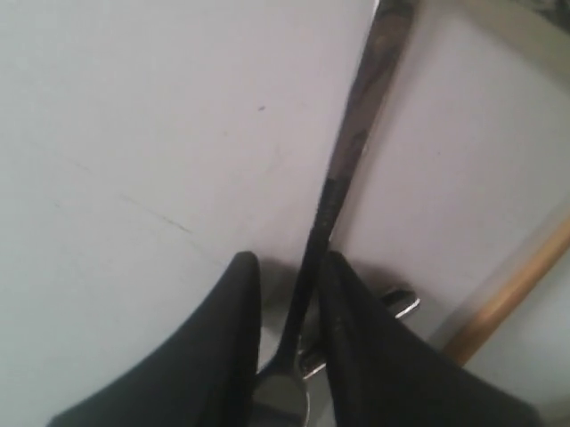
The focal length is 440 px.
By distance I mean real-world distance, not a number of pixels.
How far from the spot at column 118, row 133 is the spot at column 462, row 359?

4.5 inches

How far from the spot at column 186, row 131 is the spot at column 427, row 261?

3.0 inches

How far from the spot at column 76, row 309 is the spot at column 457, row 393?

4.0 inches

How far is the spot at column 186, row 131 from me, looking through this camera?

4.6 inches

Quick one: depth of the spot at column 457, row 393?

2.8 inches

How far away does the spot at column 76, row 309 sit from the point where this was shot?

4.9 inches

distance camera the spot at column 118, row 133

4.6 inches

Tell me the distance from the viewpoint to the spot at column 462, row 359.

5.1 inches

